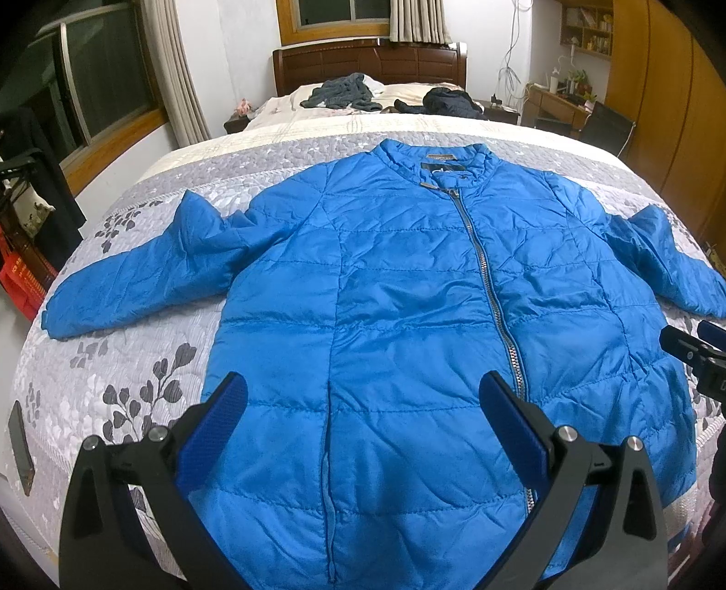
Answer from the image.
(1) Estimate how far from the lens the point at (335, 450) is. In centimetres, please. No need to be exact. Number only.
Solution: 15
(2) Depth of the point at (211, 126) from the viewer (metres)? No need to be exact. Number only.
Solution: 1.82
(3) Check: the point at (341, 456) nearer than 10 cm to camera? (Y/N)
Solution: N
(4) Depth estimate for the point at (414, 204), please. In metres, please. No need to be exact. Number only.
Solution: 0.30
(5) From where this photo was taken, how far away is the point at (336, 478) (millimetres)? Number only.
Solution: 137
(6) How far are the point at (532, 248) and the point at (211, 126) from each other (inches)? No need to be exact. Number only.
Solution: 100
